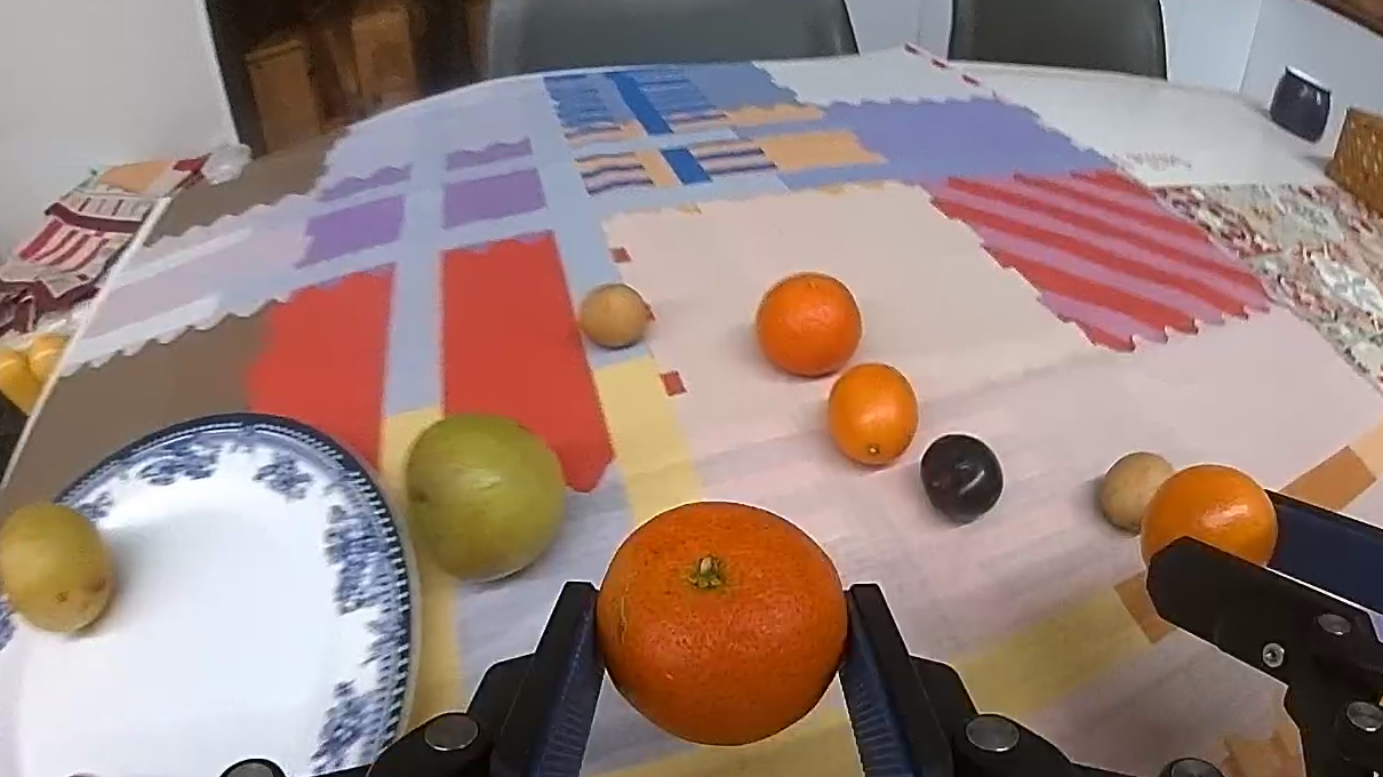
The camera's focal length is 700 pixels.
Q1. Which object would measure longer with a ruler, the big orange @ (718, 614) or the dark round fruit @ (959, 474)?
(a) the dark round fruit
(b) the big orange
A1. b

Q2. Which way along the image's horizontal axis does the blue-rimmed white plate @ (255, 629) need to go to meet the big orange @ (718, 614)? Choose left or right.
(a) left
(b) right
A2. b

Q3. camera-relative depth of the big orange @ (718, 614) versus the dark round fruit @ (959, 474): closer or farther?
(a) farther
(b) closer
A3. b

